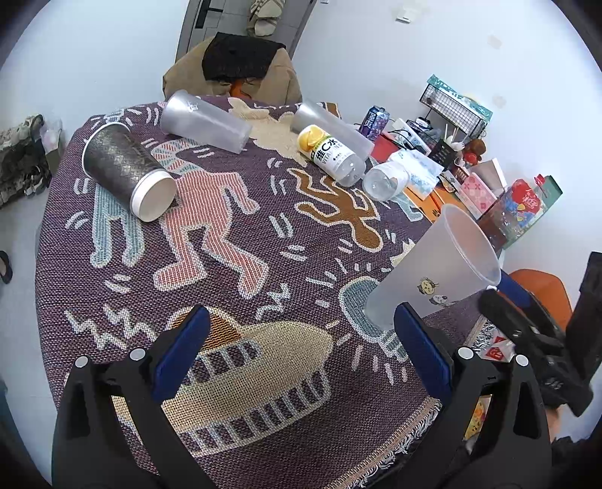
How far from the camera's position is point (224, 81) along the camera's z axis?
0.764 m

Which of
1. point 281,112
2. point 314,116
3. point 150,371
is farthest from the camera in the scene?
point 281,112

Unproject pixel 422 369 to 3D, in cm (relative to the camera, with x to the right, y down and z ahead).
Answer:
(5.1, 5.4, 7.7)

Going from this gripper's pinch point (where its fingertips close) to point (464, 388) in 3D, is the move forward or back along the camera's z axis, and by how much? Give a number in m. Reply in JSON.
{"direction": "back", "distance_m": 0.083}

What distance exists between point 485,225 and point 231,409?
2.464 feet

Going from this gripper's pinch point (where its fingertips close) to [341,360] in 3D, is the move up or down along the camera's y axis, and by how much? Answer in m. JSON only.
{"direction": "down", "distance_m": 0.090}

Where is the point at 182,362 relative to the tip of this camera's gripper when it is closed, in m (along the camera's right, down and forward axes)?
(-0.049, 0.015, -0.054)

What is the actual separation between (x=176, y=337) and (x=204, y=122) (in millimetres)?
356

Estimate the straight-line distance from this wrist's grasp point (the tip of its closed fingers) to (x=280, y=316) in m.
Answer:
0.104

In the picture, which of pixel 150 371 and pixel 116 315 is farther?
pixel 116 315

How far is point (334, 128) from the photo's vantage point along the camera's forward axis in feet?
1.511

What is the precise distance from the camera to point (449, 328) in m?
0.297

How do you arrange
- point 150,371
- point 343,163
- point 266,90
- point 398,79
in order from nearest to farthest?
point 150,371 → point 343,163 → point 266,90 → point 398,79

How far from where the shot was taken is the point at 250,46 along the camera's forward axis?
0.679 meters

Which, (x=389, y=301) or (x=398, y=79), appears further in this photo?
(x=398, y=79)

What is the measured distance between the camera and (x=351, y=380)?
0.678 ft

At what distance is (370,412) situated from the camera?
0.613 feet

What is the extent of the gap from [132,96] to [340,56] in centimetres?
140.1

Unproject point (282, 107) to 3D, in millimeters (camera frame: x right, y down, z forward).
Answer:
(-46, -323, 492)

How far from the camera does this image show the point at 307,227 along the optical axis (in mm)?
319

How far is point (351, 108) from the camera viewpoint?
1181 millimetres

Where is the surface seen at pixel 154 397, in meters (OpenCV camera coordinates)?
(-0.048, 0.051, 0.051)

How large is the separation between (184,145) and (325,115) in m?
0.300

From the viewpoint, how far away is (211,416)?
144mm

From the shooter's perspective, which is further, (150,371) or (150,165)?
(150,165)

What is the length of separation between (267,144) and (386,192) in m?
0.247

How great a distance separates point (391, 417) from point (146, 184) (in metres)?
0.365
